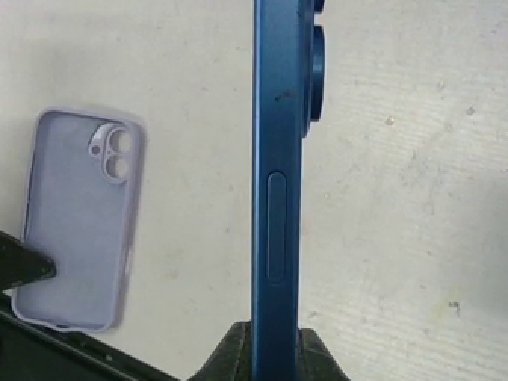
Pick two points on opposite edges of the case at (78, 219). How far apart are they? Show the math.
True span ≈ 16.2 cm
Edge pixels: (64, 330), (93, 113)
Span in the image = √((93 - 64)² + (330 - 113)²) = 219 px
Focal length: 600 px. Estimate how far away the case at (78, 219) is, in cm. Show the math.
Distance from the camera = focal length × true span / span in the image = 600 × 16.2 / 219 = 44.4 cm
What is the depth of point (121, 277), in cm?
41.8
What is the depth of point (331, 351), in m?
0.34
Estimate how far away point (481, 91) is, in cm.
30.1
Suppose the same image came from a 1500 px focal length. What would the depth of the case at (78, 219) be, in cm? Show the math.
Distance from the camera = focal length × true span / span in the image = 1500 × 16.2 / 219 = 111.0 cm
